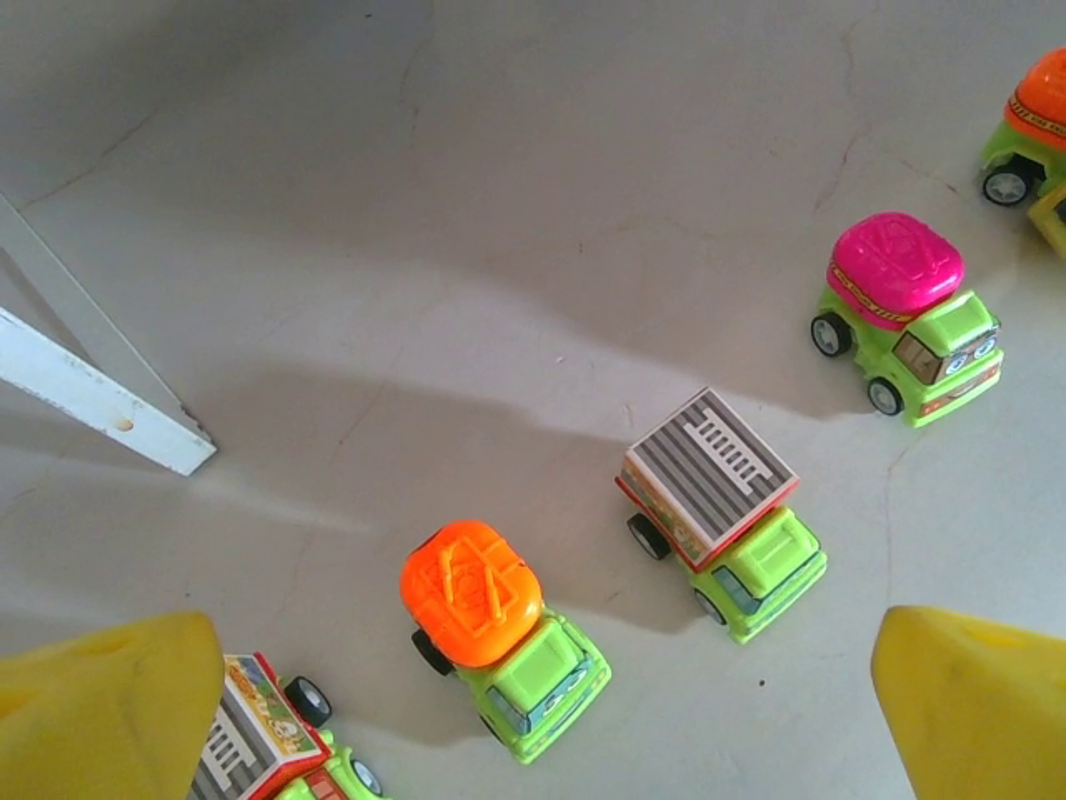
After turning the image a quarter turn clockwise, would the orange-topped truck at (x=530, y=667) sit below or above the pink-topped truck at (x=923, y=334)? above
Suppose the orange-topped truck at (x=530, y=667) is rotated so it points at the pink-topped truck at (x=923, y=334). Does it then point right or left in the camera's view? right
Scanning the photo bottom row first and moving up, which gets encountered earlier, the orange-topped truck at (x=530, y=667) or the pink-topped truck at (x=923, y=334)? the orange-topped truck
